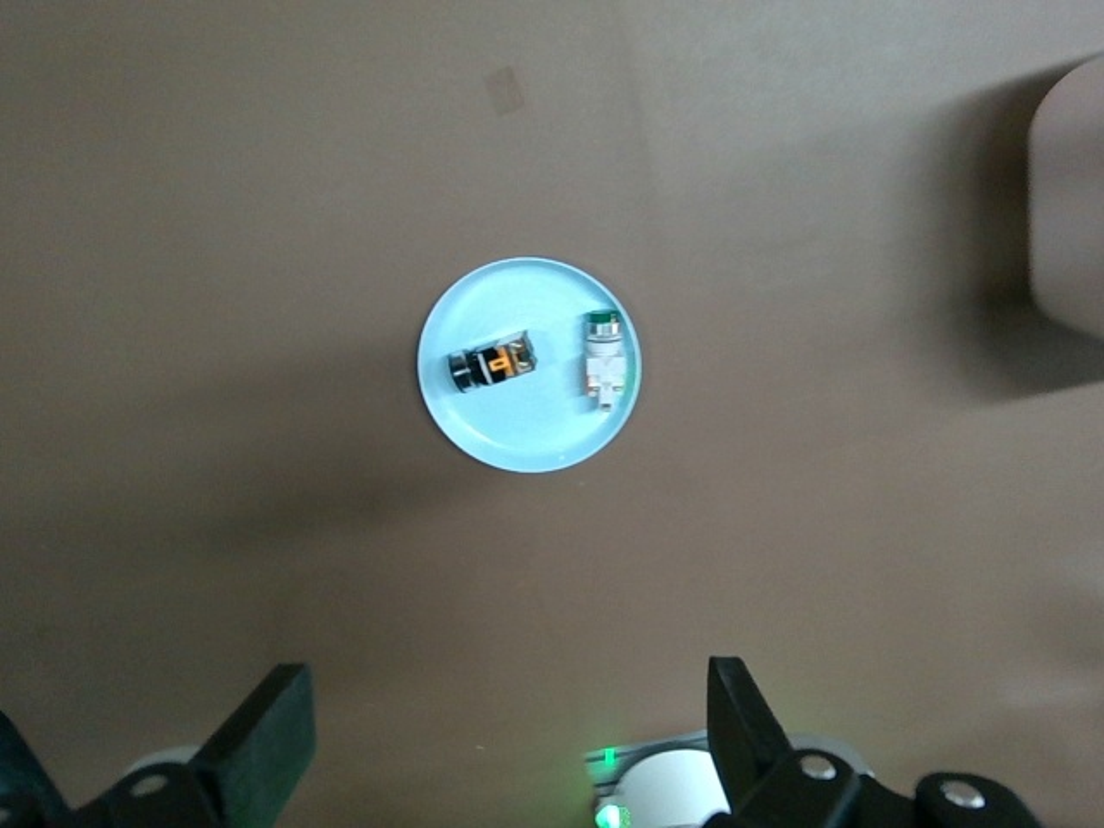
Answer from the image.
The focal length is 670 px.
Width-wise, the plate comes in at 7.3 inches.
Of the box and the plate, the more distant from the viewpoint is the plate.
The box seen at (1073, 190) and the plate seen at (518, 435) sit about 17.5 inches from each other.
